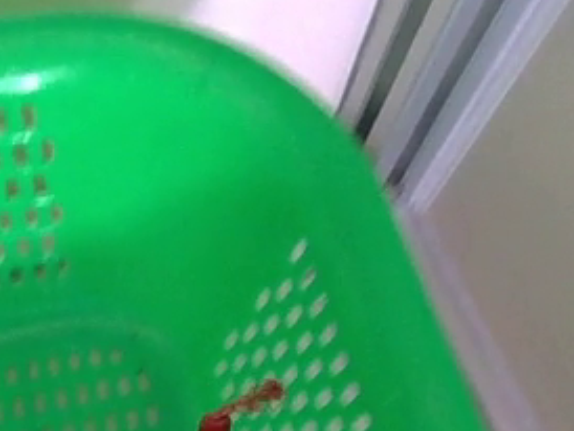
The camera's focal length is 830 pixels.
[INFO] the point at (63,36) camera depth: 19.3 cm
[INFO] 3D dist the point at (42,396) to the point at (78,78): 10.1 cm
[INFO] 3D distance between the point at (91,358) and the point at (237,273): 6.3 cm
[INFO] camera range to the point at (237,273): 21.8 cm
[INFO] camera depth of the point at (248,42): 28.1 cm
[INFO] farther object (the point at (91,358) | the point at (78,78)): the point at (91,358)
